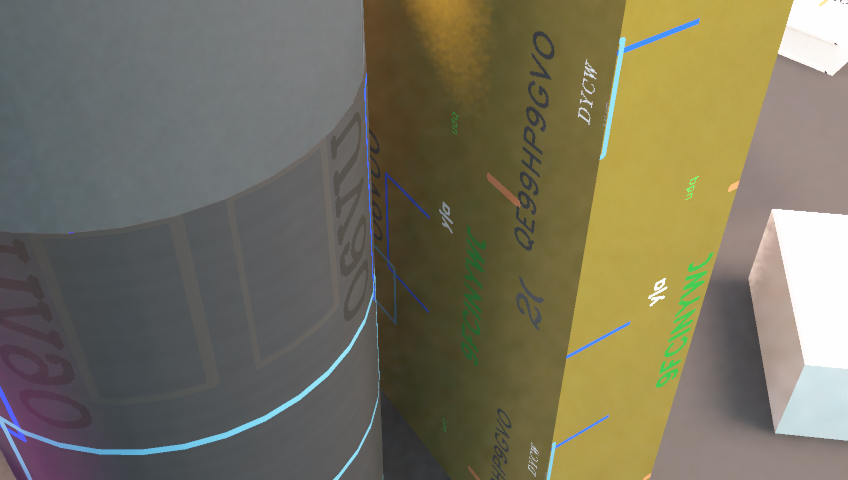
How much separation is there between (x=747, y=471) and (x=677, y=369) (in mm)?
70

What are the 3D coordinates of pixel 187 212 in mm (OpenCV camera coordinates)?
(-30, -3, 121)

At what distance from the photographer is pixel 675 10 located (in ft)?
0.454

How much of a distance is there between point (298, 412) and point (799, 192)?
0.257 meters

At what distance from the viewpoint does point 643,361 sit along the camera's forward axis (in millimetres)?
204

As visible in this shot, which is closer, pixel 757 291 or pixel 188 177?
pixel 188 177

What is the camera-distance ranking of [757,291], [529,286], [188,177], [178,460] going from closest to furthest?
[188,177]
[178,460]
[529,286]
[757,291]

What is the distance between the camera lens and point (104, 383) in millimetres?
138

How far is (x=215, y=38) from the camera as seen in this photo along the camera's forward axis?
108 millimetres

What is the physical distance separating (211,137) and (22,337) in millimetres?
43

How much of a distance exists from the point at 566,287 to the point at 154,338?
0.246 feet

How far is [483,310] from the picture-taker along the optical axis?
0.206 meters

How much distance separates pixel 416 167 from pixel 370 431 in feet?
0.187

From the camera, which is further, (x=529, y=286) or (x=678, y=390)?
(x=678, y=390)

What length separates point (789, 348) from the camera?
27.0cm

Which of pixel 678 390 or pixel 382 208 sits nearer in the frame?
pixel 382 208

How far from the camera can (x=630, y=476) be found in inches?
9.48

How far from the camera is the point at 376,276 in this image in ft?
0.834

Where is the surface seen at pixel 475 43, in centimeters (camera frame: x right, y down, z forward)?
(0.9, -3.4, 16.8)

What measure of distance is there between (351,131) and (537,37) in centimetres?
3.5

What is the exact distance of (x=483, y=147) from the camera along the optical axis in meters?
0.180

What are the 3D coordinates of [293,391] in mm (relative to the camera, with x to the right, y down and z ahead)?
(-21, 25, 156)

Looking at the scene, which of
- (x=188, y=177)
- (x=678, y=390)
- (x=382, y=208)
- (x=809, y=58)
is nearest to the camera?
(x=188, y=177)
